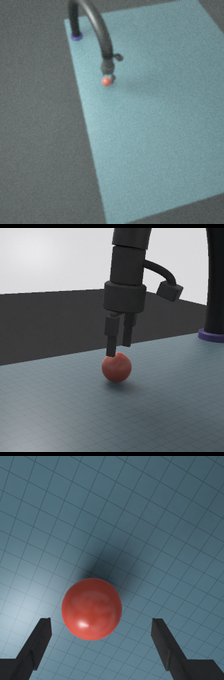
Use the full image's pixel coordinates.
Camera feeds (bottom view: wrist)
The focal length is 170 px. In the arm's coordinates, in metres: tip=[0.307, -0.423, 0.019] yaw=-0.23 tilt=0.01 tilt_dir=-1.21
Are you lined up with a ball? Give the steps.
Ball: pixel (91, 609)
Going straight down, the gripper lands at: (101, 620)
Error right in the picture ≈ -0.008 m
Error up in the picture ≈ 0.009 m
Picture right, in the arm's axes = (cos(yaw), sin(yaw)) = (cos(-0.23), sin(-0.23)) = (0.974, -0.228)
Picture up, in the arm's axes = (-sin(yaw), cos(yaw)) = (0.228, 0.974)
Move = error right × picture right + error up × picture up = -0.008 × (0.974, -0.228) + 0.009 × (0.228, 0.974) = (-0.006, 0.011) m
Target = tip + move = (0.307, -0.423) + (-0.006, 0.011) = (0.301, -0.412) m
Distance to move = √((-0.006)² + 0.011²) = 0.013 m
Lined up (within 0.02 m)? 0.013 < 0.02, so yes
